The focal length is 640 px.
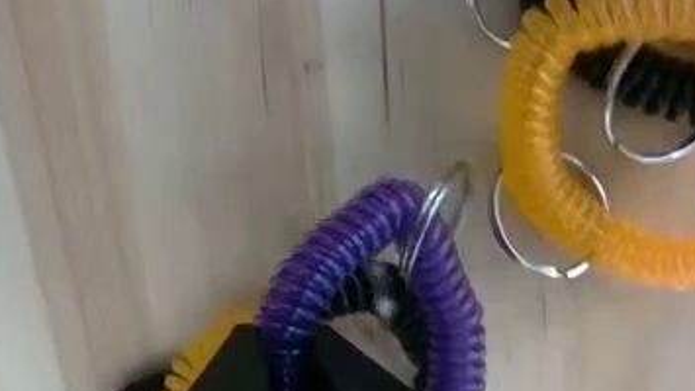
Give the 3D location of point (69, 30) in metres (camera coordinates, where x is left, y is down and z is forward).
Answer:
(0.057, -0.034, 0.127)

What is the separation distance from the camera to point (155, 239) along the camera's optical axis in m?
0.13

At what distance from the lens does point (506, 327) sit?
0.13 metres

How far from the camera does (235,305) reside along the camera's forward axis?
13.5 centimetres

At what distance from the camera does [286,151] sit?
129 millimetres

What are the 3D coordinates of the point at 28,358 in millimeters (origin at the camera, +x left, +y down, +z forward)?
(77, 40, 142)

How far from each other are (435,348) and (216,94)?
0.212 feet

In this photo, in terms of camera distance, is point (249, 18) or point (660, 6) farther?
point (249, 18)

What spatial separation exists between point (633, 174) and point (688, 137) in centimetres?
1.0

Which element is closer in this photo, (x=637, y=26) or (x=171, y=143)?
(x=637, y=26)

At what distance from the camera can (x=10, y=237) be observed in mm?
136

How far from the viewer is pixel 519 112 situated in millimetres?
111

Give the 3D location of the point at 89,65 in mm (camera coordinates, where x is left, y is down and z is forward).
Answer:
(54, -27, 128)

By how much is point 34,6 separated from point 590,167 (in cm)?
11.3

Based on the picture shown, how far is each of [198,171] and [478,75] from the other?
57mm

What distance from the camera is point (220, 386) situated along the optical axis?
0.254 ft

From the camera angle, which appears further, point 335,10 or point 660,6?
point 335,10

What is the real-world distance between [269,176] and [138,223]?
3.1 cm

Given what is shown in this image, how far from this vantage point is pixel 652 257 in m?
0.12

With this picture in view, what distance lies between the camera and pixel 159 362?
0.459 ft

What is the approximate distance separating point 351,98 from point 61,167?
2.52 inches
